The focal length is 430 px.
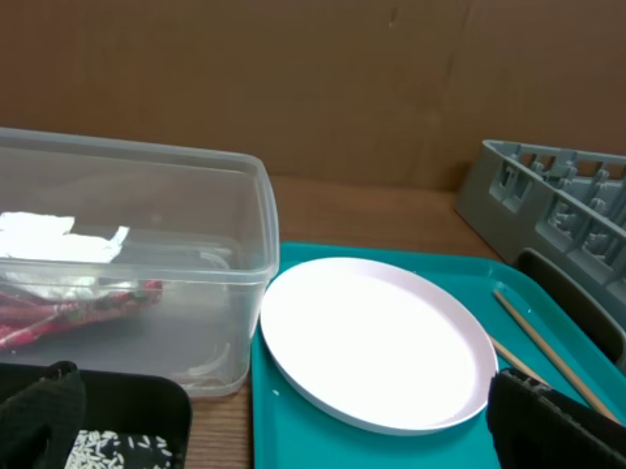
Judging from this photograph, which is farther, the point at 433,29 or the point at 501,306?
the point at 433,29

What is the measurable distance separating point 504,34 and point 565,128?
0.629ft

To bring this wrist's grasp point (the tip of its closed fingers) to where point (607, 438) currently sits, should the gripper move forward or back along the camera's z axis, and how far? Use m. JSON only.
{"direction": "back", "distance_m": 0.029}

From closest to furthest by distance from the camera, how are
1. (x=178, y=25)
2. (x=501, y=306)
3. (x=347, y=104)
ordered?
(x=501, y=306) < (x=178, y=25) < (x=347, y=104)

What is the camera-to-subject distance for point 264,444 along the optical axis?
0.250 m

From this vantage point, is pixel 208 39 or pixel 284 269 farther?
pixel 208 39

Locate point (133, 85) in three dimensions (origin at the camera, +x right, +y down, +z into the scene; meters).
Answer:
(-0.231, -0.192, 0.530)

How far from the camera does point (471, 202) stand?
59.7cm

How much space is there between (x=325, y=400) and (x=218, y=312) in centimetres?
9.2

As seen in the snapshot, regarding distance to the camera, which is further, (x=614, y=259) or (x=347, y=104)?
(x=347, y=104)

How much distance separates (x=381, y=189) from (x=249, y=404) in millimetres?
436

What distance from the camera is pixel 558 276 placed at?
44.6cm

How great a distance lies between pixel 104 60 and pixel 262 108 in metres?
0.205

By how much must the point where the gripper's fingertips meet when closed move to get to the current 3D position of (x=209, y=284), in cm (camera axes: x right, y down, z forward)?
(-5.0, -0.7, 13.3)

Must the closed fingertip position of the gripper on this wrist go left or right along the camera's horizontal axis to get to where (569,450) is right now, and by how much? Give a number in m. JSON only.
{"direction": "right", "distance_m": 0.049}

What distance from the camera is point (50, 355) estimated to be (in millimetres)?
254

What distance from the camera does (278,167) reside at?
0.620 meters

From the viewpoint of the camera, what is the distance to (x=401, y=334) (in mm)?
359

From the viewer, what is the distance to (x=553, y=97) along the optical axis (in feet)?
2.092

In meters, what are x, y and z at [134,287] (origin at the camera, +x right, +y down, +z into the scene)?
(-0.095, 0.028, 0.220)

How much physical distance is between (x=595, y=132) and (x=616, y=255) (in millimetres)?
366

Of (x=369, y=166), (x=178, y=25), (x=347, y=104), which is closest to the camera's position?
(x=178, y=25)

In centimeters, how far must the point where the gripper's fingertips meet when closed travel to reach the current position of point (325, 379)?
21.8

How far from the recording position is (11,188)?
35.1 cm

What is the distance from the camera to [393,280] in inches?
16.12

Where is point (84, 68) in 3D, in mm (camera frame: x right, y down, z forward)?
(-286, -208, 511)

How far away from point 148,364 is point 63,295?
0.235ft
